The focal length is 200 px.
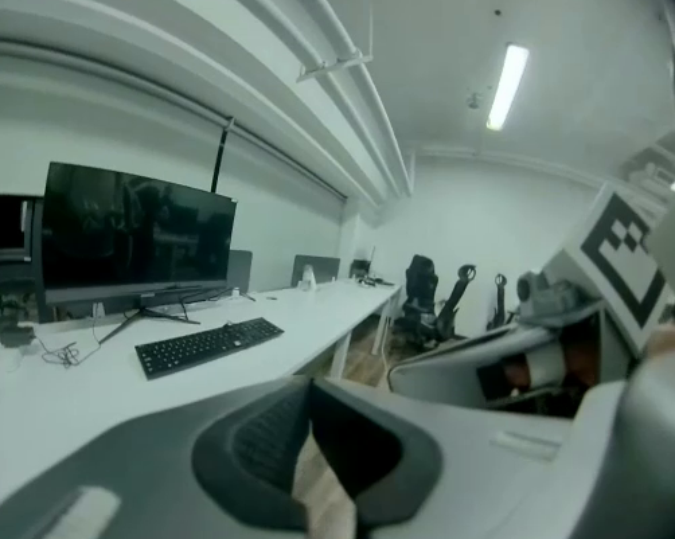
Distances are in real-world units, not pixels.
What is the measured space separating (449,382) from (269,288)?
5.388 ft

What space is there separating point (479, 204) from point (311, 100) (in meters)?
2.82

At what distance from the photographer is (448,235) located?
2.97 meters

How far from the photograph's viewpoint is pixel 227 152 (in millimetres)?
1052

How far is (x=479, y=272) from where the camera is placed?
2770mm

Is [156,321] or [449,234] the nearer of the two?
[156,321]

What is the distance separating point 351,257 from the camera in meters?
2.64

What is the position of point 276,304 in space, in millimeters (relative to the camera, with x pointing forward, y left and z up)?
(1037, 325, -188)

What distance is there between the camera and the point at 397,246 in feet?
10.80

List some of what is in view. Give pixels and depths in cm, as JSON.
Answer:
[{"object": "keyboard", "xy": [207, 343], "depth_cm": 47.7}]

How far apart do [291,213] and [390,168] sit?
4.142 ft

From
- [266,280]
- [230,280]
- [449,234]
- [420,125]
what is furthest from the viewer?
[449,234]

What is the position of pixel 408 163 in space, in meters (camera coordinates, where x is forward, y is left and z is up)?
(3.021, -1.153, 1.688)

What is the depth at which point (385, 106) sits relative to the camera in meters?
2.25

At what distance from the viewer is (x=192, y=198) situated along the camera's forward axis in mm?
558

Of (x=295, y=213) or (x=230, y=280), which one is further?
(x=295, y=213)

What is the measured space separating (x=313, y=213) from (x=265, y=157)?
81.8 centimetres

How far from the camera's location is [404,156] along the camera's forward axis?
302.5 centimetres
